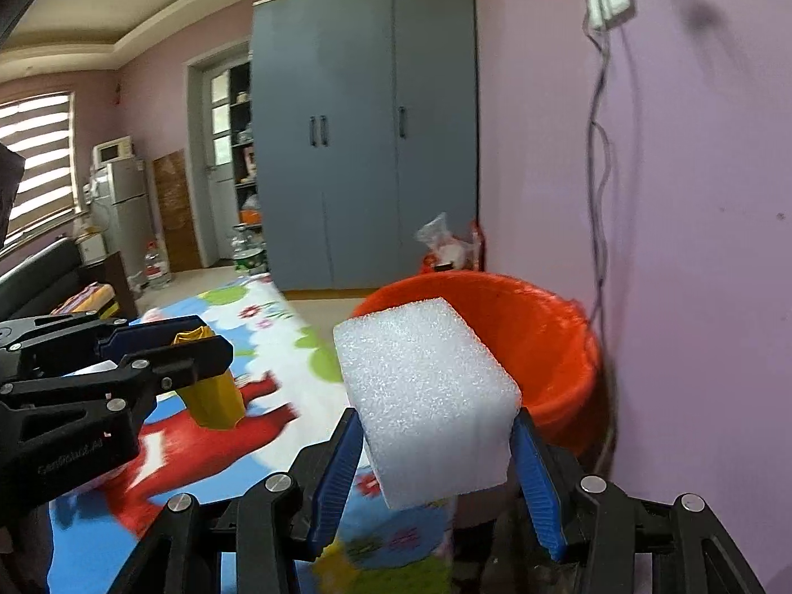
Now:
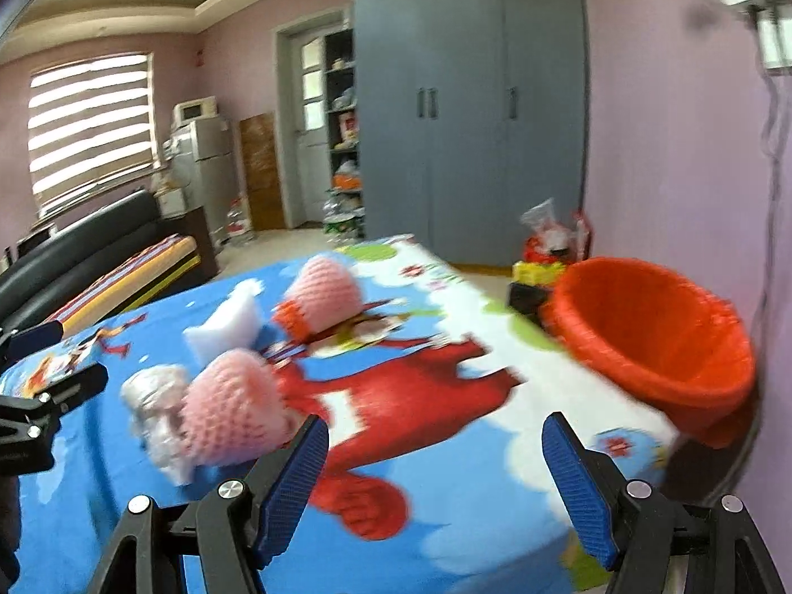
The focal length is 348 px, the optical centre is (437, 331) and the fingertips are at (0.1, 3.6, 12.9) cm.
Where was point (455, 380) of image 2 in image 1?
[243, 418]
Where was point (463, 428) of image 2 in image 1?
[234, 463]
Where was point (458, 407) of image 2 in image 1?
[237, 443]
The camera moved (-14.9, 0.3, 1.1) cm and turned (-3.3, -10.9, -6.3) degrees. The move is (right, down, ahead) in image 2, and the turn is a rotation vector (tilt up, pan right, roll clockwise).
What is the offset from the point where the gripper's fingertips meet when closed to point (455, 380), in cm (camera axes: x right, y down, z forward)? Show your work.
In image 1: (243, 418)
Lens distortion: too large to triangulate
Estimated depth ~ 30.3 cm
Right of the camera ~ 1.7 cm
Down from the camera ~ 4.4 cm
From the fingertips = (right, down, depth) - fingertips = (1.7, 4.4, 30.3) - (0.1, 3.6, 12.9) = (1.6, 0.8, 17.4) cm
Is that point where the fingertips would close? no
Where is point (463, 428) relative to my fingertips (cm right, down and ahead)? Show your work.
In image 1: (234, 463)
Lens distortion: too large to triangulate
Estimated depth ~ 25.6 cm
Right of the camera ~ 2.0 cm
Down from the camera ~ 7.4 cm
From the fingertips = (right, down, depth) - fingertips = (2.0, 7.4, 25.6) - (0.1, 3.6, 12.9) = (1.9, 3.8, 12.7) cm
Is that point where the fingertips would close? no
